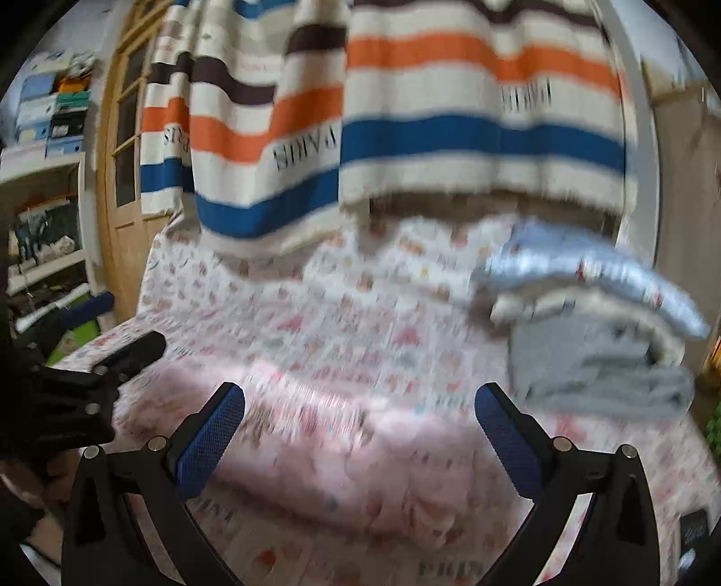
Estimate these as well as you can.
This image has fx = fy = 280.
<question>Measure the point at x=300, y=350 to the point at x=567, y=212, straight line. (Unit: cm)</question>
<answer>Just about 55.4 centimeters.</answer>
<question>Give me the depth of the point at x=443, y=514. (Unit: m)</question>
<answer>0.141 meters from the camera.</answer>
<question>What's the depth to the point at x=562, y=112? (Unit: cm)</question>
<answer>24.3 centimeters from the camera.</answer>
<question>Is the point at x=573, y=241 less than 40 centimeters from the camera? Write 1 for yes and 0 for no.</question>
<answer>1</answer>
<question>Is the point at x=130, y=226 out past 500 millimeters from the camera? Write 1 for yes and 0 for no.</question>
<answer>1</answer>
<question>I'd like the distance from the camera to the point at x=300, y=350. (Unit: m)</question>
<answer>Somewhere near 0.346 meters.</answer>
